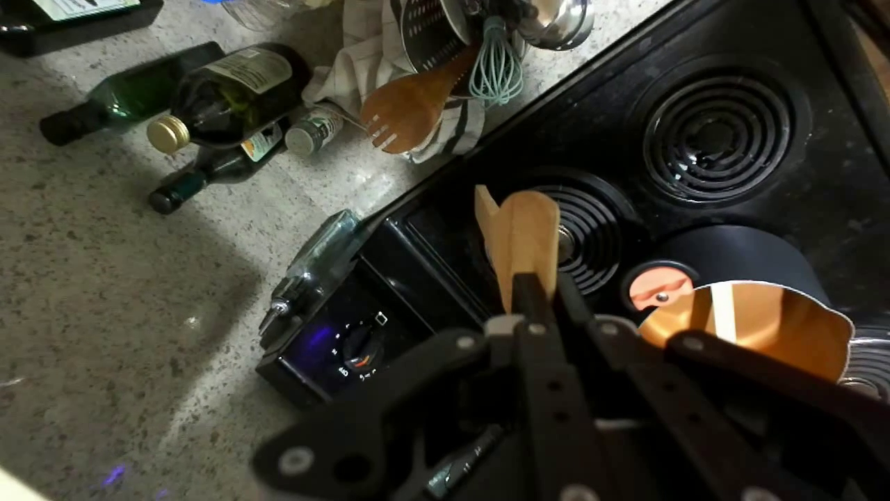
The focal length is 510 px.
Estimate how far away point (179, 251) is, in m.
0.62
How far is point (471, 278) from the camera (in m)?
0.78
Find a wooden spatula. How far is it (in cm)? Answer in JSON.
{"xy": [520, 251], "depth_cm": 16.3}
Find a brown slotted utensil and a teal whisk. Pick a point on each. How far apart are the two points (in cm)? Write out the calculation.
Brown slotted utensil: at (403, 106), depth: about 44.8 cm
Teal whisk: at (496, 77), depth: about 45.0 cm
Gap in the image plane: about 8.6 cm
Depth gap = 45.0 - 44.8 = 0.2 cm
Total distance = sqrt(gap in the image plane^2 + depth gap^2) = sqrt(8.6^2 + 0.2^2) = 8.6 cm
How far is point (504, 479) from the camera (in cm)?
8.3
